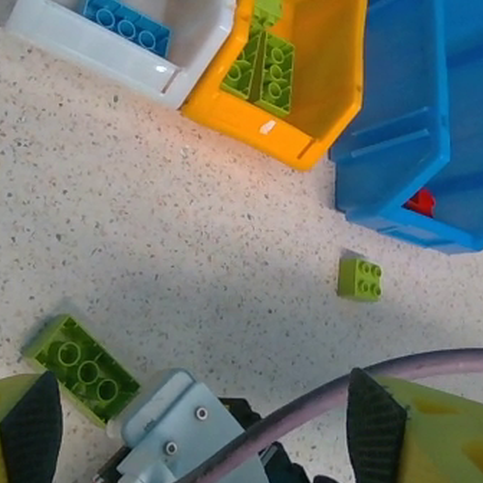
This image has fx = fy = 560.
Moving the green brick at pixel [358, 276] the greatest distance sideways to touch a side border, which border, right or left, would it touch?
Left.
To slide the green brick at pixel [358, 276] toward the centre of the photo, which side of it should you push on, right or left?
Right.
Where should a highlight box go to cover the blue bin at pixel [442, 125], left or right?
Right.
